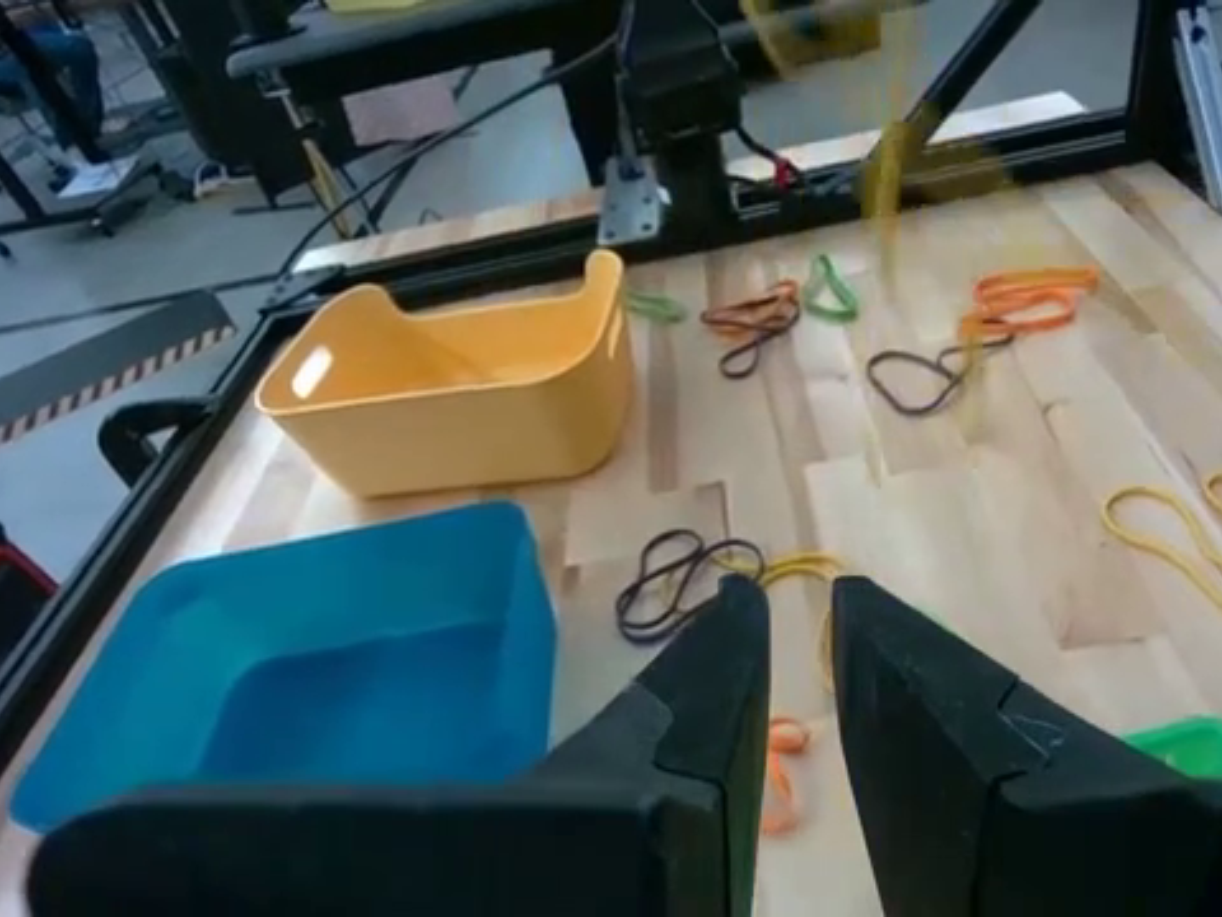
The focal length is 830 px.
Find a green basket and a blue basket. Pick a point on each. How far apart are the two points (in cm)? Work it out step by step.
Green basket: pixel (1202, 742), depth ≈ 24.4 cm
Blue basket: pixel (337, 661), depth ≈ 40.4 cm
Gap across the image ≈ 33.4 cm
Depth gap = 40.4 - 24.4 = 16.0 cm
Distance = √(gap across the image² + depth gap²) = √(33.4² + 16.0²) = 37.0 cm
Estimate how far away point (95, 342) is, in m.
2.87
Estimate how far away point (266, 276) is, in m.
3.02
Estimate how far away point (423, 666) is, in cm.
39.1
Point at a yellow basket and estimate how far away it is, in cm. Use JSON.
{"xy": [467, 396], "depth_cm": 42.5}
